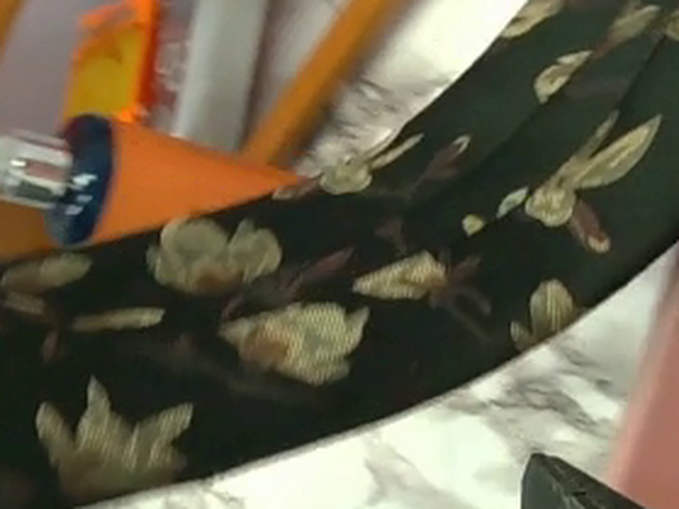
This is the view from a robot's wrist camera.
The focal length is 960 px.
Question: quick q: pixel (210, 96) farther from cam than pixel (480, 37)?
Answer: Yes.

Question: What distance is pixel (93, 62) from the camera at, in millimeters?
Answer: 596

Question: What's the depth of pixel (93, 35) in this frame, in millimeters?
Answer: 604

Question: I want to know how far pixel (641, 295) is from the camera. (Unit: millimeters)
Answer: 322

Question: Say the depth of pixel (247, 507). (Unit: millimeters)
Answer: 478

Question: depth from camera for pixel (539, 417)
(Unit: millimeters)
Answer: 344

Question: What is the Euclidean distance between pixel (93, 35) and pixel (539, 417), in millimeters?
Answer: 395

